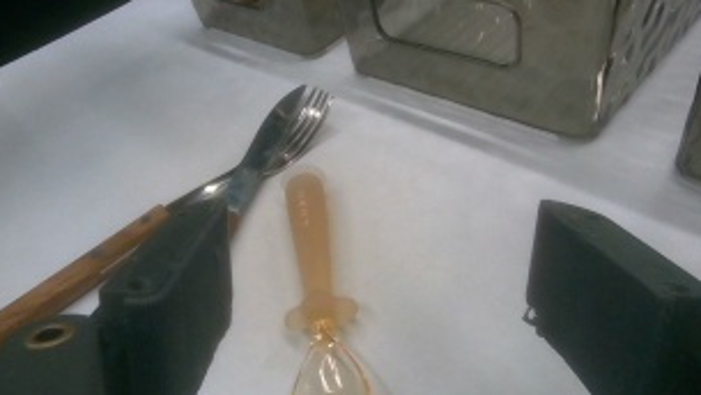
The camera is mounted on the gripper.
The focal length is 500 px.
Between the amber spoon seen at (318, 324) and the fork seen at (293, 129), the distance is 0.13 meters.
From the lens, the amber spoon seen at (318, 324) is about 0.18 meters away.
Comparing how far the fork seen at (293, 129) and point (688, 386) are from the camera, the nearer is point (688, 386).
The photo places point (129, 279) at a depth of 0.07 meters.
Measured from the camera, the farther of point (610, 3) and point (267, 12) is point (267, 12).
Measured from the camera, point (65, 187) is 0.29 meters away.
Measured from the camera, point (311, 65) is 0.33 meters away.
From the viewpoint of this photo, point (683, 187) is 0.20 meters away.
